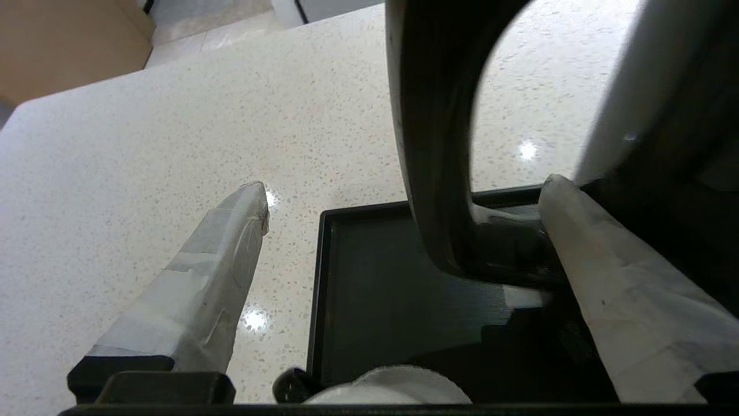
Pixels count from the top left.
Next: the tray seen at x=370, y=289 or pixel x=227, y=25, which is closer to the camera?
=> tray seen at x=370, y=289
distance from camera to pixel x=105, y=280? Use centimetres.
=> 36.4
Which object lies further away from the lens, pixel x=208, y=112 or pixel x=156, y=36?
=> pixel x=156, y=36
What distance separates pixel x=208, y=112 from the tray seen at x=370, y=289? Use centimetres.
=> 33.0
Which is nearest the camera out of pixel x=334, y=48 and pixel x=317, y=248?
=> pixel x=317, y=248
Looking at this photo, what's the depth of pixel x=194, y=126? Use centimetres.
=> 45.8
